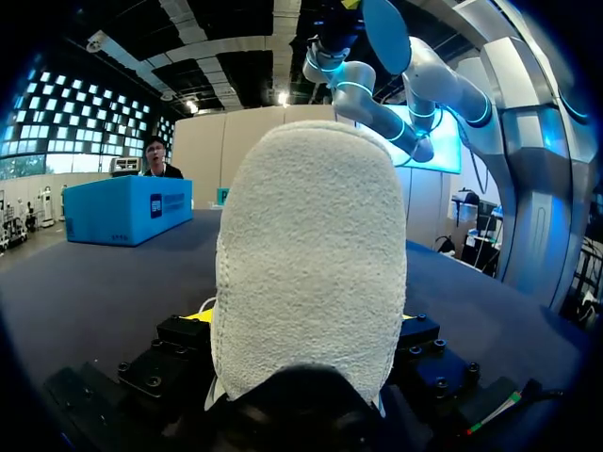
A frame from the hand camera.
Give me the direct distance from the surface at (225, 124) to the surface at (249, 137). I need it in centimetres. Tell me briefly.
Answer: 39 cm or so.
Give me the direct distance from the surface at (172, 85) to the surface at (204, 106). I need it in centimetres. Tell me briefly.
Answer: 139 cm or so.
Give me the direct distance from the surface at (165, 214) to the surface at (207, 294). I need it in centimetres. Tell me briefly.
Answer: 37 cm or so.
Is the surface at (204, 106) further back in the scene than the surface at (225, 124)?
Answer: yes
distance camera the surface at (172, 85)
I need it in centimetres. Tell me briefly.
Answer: 328 cm, roughly.
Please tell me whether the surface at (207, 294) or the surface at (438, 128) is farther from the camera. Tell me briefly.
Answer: The surface at (438, 128) lies farther out.
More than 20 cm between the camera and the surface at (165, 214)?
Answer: yes
